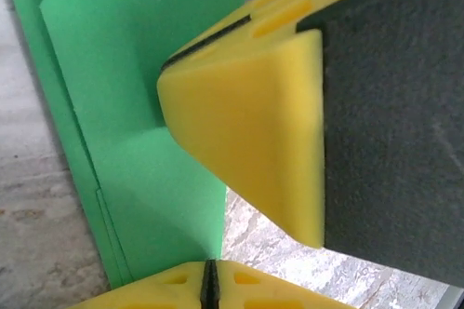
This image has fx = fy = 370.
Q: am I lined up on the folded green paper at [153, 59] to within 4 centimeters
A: No.
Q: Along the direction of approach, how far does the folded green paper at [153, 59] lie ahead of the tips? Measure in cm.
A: 0.7 centimeters.
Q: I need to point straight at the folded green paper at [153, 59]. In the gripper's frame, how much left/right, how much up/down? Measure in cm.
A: Left 1.2 centimeters; up 5.5 centimeters.
